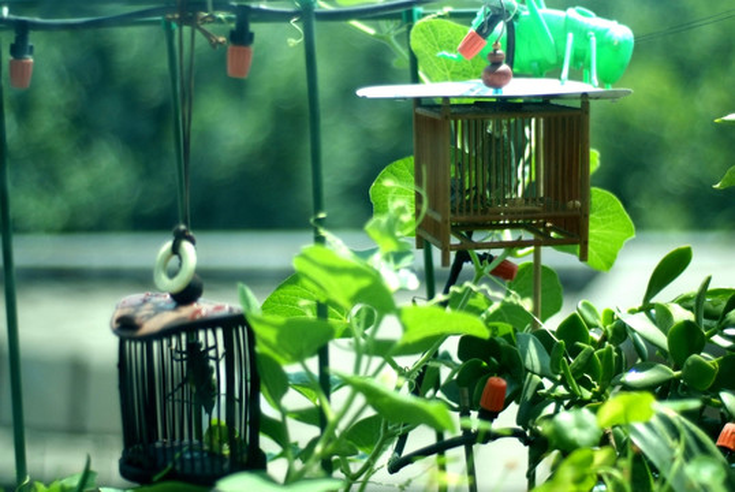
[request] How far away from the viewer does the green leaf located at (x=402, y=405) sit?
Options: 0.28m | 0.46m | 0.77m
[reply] 0.77m
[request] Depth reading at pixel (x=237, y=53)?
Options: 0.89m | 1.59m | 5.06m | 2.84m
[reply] 0.89m
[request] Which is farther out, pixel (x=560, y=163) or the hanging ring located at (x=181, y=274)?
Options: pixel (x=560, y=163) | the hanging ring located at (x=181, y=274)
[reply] pixel (x=560, y=163)
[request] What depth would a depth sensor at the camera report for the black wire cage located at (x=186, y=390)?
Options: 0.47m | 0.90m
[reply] 0.90m
